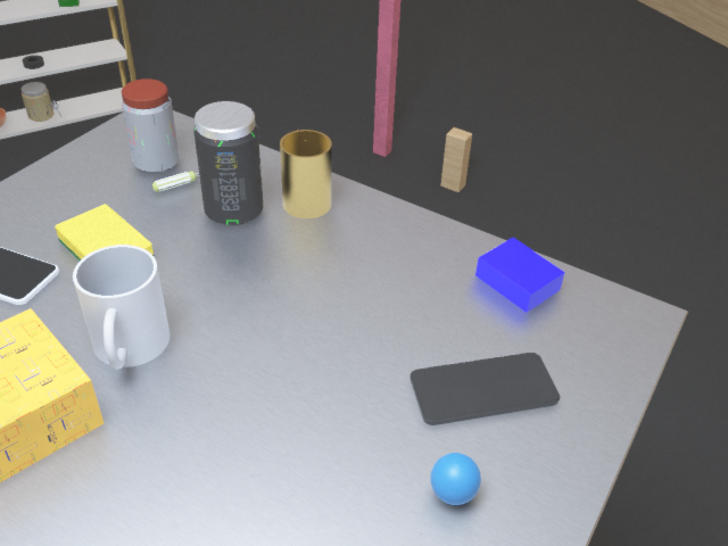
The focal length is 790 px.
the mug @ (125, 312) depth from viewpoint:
80.1 cm.
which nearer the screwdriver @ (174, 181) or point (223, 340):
Point (223, 340).
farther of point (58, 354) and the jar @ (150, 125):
The jar @ (150, 125).
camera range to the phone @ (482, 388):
83.1 cm.
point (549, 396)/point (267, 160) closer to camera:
Point (549, 396).
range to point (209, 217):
103.6 cm.
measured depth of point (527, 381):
83.9 cm.
